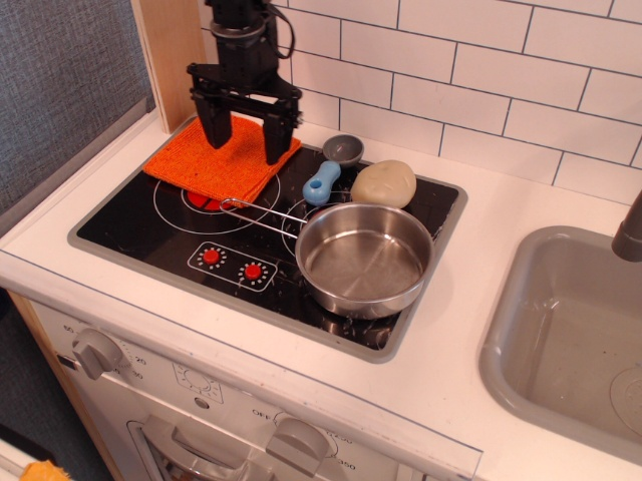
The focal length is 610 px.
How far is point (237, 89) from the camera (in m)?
0.468
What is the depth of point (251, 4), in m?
0.426
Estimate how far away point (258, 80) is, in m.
0.470
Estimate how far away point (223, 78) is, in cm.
47.0
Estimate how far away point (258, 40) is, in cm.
45.2
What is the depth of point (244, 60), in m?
0.450
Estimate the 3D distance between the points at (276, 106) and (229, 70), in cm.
4.4
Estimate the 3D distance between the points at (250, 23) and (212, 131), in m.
0.107
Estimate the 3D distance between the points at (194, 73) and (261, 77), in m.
0.057
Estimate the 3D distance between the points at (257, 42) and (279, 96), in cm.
4.2
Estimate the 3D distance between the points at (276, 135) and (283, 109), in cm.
2.1
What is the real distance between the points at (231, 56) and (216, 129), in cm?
7.7
